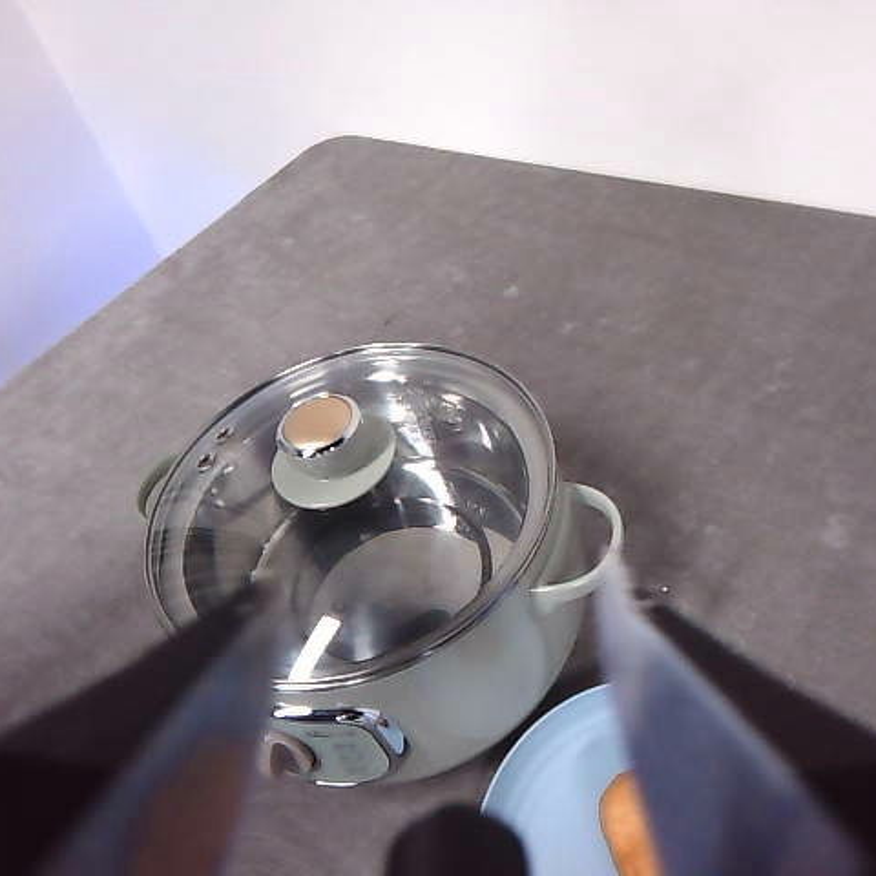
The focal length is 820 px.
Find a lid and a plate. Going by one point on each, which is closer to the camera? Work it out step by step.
Lid: at (415, 493), depth ~ 56.9 cm
Plate: at (550, 805), depth ~ 45.0 cm
Depths: 45.0 < 56.9
Closer to the camera: plate
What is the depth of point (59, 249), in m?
1.55
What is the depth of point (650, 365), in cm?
66.8
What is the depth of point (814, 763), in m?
0.08
